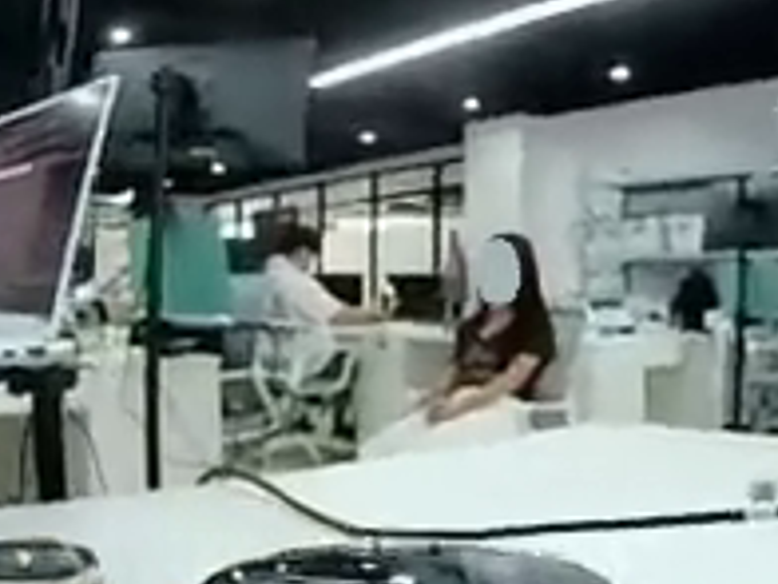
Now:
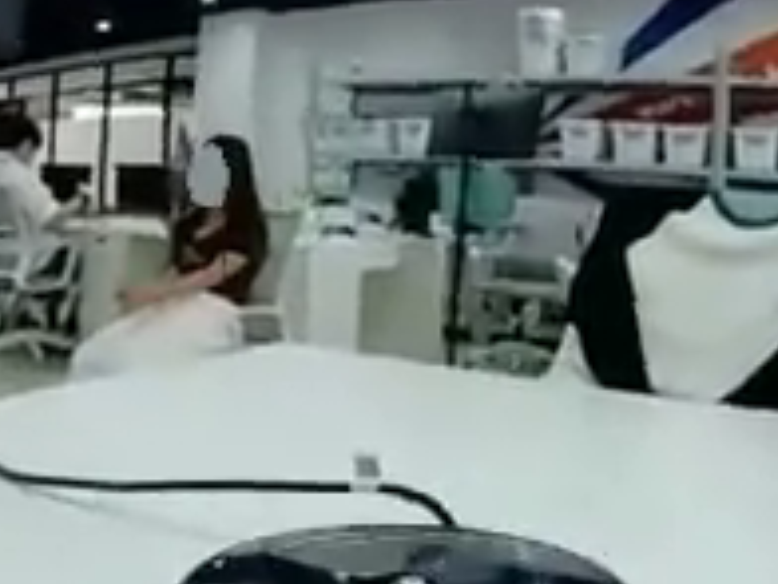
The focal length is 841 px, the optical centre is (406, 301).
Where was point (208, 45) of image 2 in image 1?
[474, 153]
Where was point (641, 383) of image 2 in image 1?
out of view
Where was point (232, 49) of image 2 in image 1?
[498, 156]
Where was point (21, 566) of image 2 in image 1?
out of view
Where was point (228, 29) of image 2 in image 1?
[493, 136]
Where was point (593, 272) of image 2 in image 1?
out of view
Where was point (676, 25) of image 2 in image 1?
out of view
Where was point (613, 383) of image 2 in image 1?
out of view
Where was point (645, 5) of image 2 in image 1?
out of view
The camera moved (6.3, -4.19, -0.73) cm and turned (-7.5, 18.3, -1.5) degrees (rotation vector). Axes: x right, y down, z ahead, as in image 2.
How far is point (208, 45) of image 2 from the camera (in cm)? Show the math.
In image 1: (474, 153)
Lens distortion: too large to triangulate
Estimated depth: about 534.9 cm
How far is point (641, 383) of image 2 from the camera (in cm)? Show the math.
In image 1: out of view, so can't triangulate
Estimated depth: about 102.8 cm
